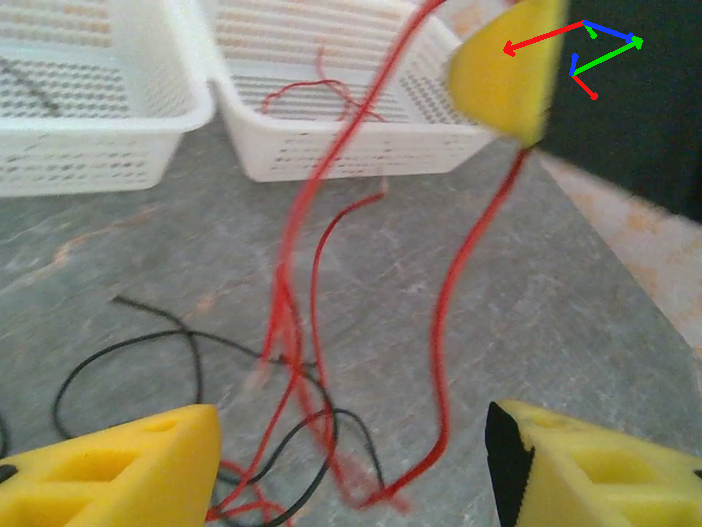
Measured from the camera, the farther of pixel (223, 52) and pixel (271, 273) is pixel (223, 52).
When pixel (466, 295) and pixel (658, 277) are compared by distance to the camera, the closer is pixel (466, 295).
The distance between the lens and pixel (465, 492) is 331 mm.
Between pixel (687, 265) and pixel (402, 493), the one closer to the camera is pixel (402, 493).
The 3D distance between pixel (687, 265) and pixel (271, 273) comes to 570 mm.
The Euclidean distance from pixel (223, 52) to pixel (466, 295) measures 402 mm.
